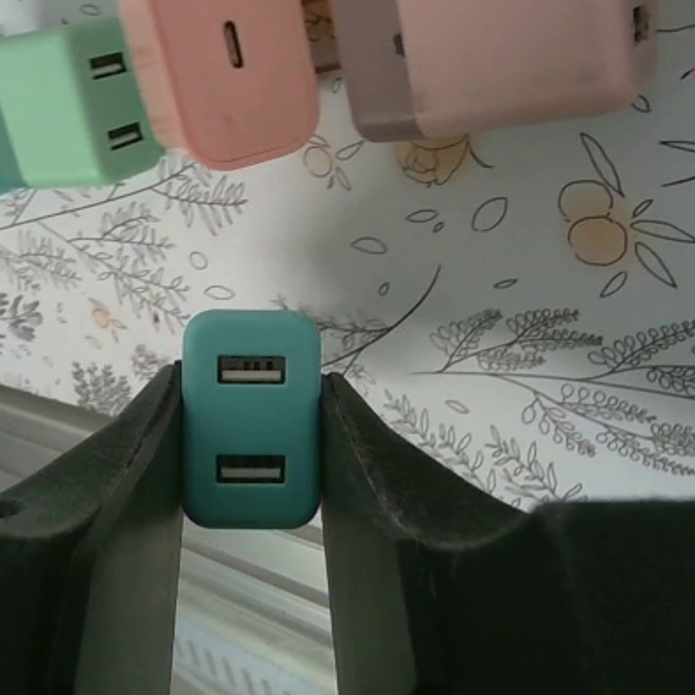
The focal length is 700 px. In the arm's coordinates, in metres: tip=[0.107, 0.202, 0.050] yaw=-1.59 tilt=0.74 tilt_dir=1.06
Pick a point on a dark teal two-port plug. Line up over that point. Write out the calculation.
Dark teal two-port plug: at (251, 420)
Going straight down, the gripper lands at: (355, 309)
Gap right in the image ≈ 0.013 m (measured parallel to the ground, though from here the point appears left of the landing spot)
Gap up in the image ≈ 0.009 m (measured parallel to the ground, though from here the point appears below the landing spot)
Image right, in the arm's axes = (cos(yaw), sin(yaw)) = (cos(-1.59), sin(-1.59)) = (-0.019, -1.000)
Image up, in the arm's axes = (-sin(yaw), cos(yaw)) = (1.000, -0.019)
Move = gap right × image right + gap up × image up = 0.013 × (-0.019, -1.000) + 0.009 × (1.000, -0.019) = (0.009, -0.013) m
Target = tip + move = (0.107, 0.202) + (0.009, -0.013) = (0.116, 0.189) m
Length of the move = √(0.009² + (-0.013)²) = 0.016 m
Lined up before the move (within 0.02 m)? 0.016 < 0.02, so yes
